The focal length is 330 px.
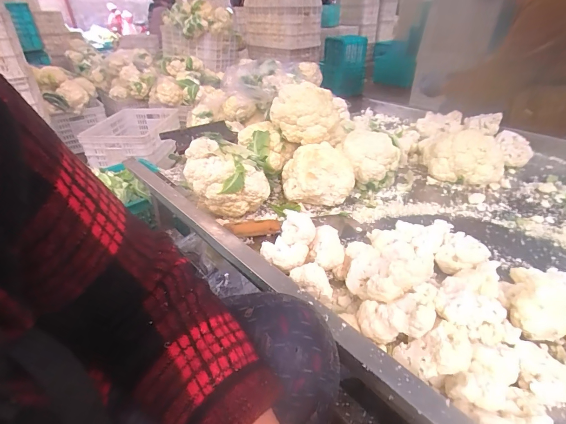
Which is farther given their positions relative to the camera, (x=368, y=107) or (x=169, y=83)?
(x=169, y=83)

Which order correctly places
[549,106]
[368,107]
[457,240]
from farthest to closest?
[368,107]
[549,106]
[457,240]

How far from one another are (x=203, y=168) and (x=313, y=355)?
17.75 inches

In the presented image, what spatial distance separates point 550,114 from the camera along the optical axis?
1019 mm

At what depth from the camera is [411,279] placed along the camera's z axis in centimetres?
43.1

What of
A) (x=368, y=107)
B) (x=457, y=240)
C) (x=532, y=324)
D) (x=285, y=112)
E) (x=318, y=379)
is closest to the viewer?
(x=318, y=379)

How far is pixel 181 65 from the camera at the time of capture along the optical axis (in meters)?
2.083

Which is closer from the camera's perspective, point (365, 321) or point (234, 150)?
point (365, 321)

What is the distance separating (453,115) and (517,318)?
77.7 centimetres

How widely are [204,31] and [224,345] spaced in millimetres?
2427

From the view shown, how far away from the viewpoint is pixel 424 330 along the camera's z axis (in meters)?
0.405

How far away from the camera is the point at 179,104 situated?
1939 millimetres

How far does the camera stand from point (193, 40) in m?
2.287

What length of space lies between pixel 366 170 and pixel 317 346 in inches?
20.65

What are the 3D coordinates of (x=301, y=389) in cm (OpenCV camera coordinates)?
(1.9, 17.6, 32.3)

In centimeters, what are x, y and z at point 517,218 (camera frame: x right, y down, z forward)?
(52.2, 1.4, 72.5)

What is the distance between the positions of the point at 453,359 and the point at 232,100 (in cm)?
152.2

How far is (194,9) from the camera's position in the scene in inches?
85.91

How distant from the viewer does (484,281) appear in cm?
47.8

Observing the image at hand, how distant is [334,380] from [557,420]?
273mm

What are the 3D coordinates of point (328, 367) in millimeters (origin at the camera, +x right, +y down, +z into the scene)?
(47, 162, 339)

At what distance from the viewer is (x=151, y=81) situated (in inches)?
83.27

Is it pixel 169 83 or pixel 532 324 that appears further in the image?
pixel 169 83
